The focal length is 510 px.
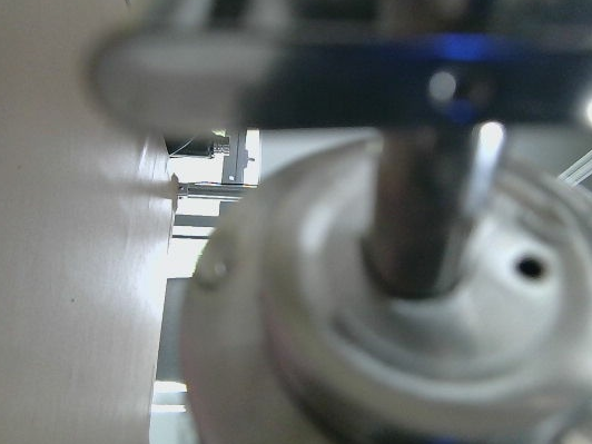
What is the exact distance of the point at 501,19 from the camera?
0.323 feet

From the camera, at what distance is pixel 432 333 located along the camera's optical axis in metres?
0.152

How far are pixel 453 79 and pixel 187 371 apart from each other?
4.37 inches

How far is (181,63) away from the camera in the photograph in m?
0.097

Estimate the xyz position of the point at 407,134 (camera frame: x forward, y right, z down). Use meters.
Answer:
(0.126, 0.028, -0.022)

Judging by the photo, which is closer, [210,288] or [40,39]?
[210,288]

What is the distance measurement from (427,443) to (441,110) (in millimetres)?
86

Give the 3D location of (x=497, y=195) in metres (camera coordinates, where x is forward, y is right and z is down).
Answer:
(0.178, 0.071, -0.009)

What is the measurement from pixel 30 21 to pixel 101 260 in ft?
1.078

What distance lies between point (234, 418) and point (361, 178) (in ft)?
0.290

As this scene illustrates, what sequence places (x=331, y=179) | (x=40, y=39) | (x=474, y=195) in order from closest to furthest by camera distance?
(x=474, y=195) → (x=331, y=179) → (x=40, y=39)

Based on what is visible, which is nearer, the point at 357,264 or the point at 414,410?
the point at 414,410

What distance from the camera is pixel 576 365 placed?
14.4 cm

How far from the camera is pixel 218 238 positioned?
181 mm

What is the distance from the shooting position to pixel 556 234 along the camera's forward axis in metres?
0.169

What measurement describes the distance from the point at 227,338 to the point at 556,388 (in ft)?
0.309

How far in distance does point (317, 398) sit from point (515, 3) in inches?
4.29

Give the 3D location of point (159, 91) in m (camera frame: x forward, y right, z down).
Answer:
(0.098, -0.026, -0.025)

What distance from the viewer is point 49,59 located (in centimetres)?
47.5

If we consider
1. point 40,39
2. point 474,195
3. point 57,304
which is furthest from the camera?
point 57,304

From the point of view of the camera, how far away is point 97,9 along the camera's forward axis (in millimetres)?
602

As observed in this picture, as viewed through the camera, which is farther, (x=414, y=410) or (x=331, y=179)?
(x=331, y=179)

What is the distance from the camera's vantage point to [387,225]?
0.477ft
